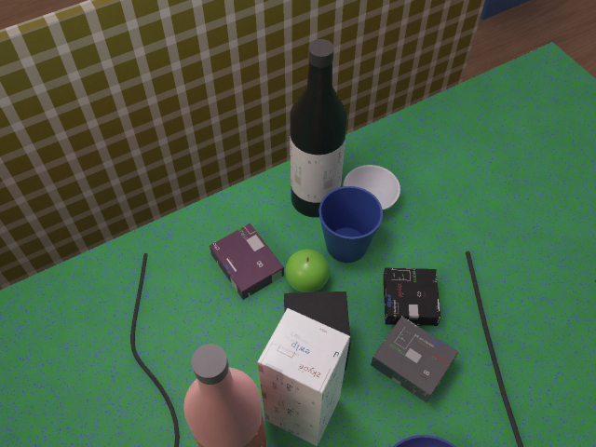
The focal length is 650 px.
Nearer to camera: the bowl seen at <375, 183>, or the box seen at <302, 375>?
The box.
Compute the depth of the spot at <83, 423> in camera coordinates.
81.7 cm.
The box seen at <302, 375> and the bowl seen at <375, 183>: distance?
44.4 cm.
